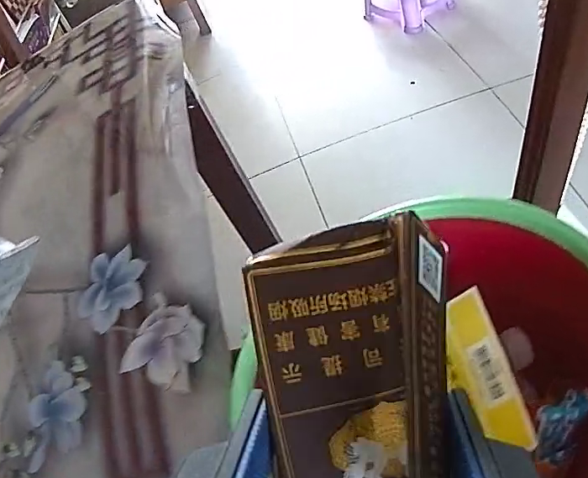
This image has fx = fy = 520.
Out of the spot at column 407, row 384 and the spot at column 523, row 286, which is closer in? spot at column 407, row 384
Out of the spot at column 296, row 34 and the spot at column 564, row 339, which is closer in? spot at column 564, row 339
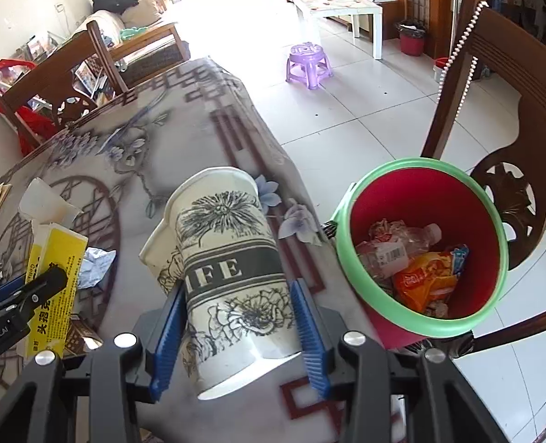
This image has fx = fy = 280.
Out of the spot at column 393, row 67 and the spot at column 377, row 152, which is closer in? spot at column 377, row 152
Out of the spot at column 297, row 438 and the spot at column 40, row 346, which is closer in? spot at column 40, row 346
